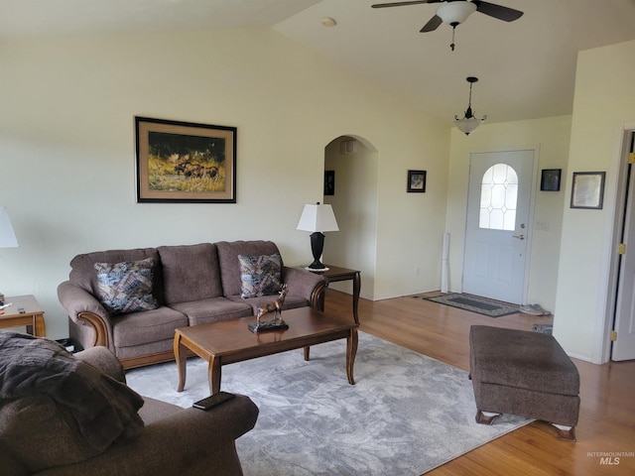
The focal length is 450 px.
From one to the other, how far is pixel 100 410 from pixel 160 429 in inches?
9.1

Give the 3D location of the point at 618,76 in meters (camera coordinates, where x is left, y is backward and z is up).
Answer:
(-2.44, -3.63, 1.30)

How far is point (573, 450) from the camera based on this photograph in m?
2.53

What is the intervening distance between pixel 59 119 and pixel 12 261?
1.19 metres

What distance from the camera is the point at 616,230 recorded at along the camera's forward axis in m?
3.78

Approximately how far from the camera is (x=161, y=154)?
13.6 feet

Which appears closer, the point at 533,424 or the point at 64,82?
the point at 533,424

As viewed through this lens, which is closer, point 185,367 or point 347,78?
point 185,367

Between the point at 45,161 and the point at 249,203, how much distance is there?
1.88m

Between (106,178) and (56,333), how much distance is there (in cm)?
138

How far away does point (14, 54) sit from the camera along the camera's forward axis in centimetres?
340

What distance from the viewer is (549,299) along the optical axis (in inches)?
216

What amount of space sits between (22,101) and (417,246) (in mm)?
4804

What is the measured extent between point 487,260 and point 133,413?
5522mm

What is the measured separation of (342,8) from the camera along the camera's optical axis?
13.3 ft

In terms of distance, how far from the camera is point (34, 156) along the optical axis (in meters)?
3.55

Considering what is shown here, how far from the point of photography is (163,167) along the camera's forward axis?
417cm

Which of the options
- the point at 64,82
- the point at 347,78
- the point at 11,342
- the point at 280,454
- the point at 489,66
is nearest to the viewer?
the point at 11,342

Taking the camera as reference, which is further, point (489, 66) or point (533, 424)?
point (489, 66)

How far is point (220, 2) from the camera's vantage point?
3.54 metres

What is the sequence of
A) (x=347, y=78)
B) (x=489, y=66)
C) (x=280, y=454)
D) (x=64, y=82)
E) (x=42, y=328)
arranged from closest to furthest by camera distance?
(x=280, y=454)
(x=42, y=328)
(x=64, y=82)
(x=489, y=66)
(x=347, y=78)

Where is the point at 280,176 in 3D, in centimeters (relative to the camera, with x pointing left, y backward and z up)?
(41, -495, 68)

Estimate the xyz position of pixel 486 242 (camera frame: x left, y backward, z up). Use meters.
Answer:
(-2.30, -6.09, -0.06)
